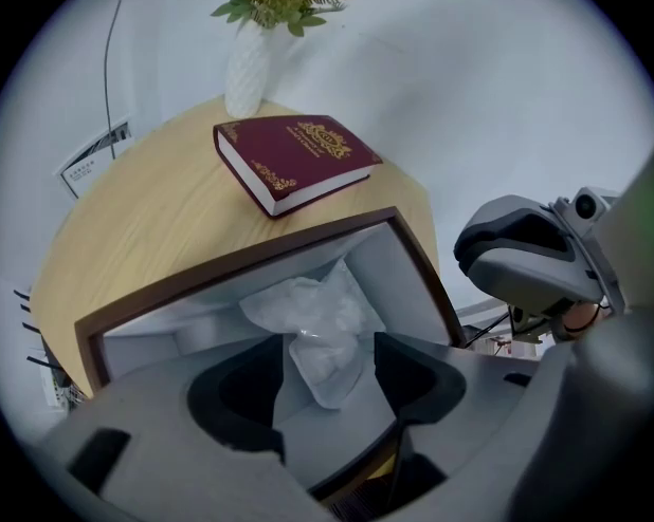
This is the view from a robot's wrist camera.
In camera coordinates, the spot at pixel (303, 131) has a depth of 8 inches.
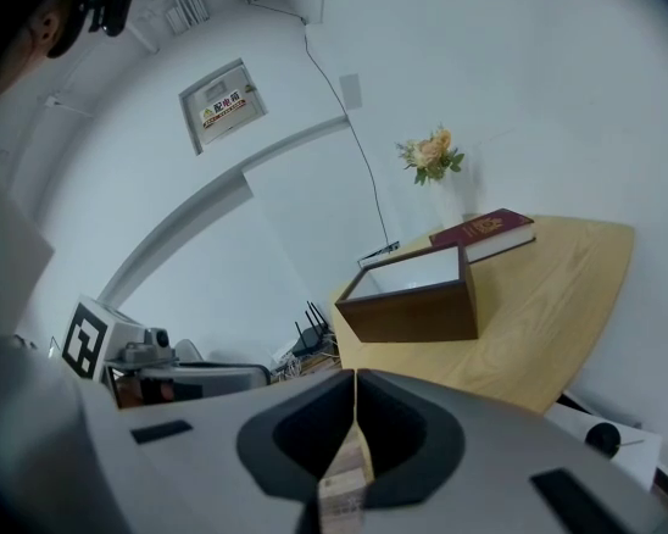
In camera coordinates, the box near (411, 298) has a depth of 8 inches.
